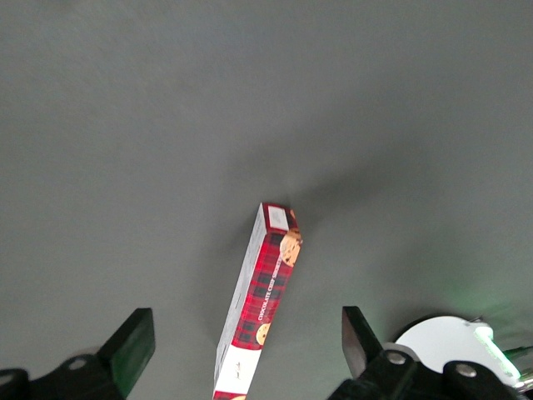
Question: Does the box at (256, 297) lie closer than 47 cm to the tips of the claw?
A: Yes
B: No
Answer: A

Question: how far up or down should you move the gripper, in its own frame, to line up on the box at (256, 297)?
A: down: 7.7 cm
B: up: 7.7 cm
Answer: A

